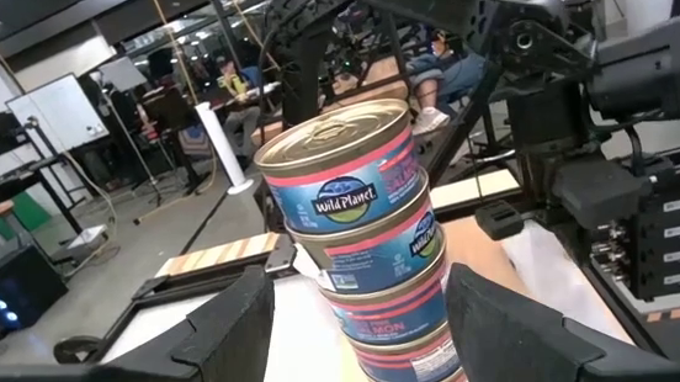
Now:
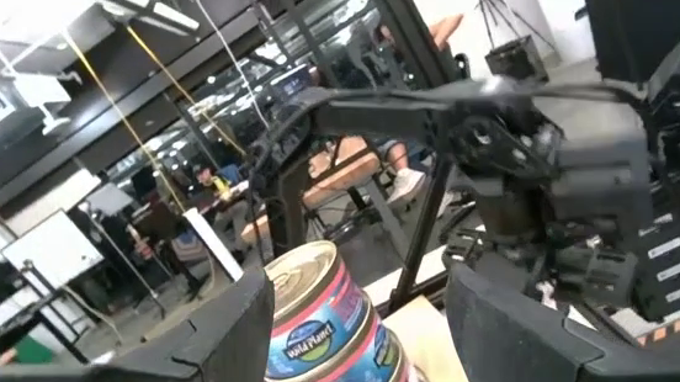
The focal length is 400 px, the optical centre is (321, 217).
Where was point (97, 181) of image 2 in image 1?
[113, 52]
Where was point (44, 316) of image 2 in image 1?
[44, 176]
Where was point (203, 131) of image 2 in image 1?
[231, 25]
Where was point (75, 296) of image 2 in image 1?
[76, 164]
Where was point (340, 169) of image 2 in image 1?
[366, 91]
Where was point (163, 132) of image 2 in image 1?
[189, 15]
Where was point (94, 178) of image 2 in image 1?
[109, 48]
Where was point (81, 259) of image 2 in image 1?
[86, 129]
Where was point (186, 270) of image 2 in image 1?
[189, 164]
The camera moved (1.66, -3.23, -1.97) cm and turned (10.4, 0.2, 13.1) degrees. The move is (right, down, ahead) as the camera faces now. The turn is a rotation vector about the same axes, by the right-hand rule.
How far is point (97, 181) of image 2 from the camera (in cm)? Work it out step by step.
Match in image 1: (113, 52)
Lens distortion: small
Without the rotation = (113, 52) rotated by (-10.4, -0.2, -13.1) degrees = (98, 179)
Shift in y = 179 - 181 = -2 px, too small to triangulate
Depth ~ 461.7 cm
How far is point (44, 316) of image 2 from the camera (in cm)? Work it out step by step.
Match in image 1: (44, 176)
Lens distortion: small
Without the rotation = (44, 176) rotated by (-10.4, -0.2, -13.1) degrees = (45, 313)
Shift in y = 313 - 316 = -3 px, too small to triangulate
Depth ~ 395.8 cm
